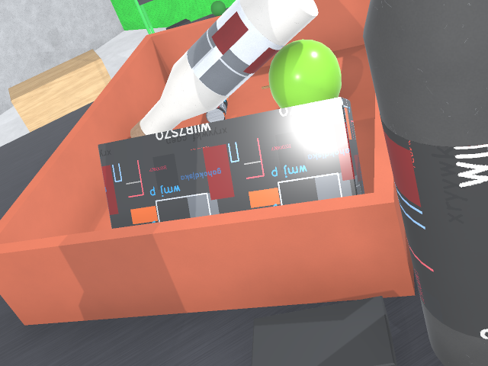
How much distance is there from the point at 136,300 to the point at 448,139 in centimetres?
26.8

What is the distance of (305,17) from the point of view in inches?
19.49

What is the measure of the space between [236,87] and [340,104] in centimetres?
20.0

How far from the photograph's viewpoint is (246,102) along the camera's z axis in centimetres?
64.2

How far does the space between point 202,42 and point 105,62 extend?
11.782 ft

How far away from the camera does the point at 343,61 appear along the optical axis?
648 mm

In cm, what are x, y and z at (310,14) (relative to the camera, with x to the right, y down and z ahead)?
(5.8, -14.7, 49.7)

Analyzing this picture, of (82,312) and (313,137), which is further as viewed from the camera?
(82,312)

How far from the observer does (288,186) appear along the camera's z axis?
15.11 inches

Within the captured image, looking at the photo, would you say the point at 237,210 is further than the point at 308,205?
Yes

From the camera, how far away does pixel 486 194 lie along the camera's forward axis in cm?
21.9

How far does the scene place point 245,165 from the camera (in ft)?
1.289

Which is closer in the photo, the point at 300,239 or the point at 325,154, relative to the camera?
the point at 300,239

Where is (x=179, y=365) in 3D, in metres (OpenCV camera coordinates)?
(-0.042, 0.118, 0.369)

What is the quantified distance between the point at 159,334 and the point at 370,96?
31.2 centimetres

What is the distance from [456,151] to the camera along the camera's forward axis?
211 millimetres

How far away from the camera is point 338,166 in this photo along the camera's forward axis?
37.2 centimetres
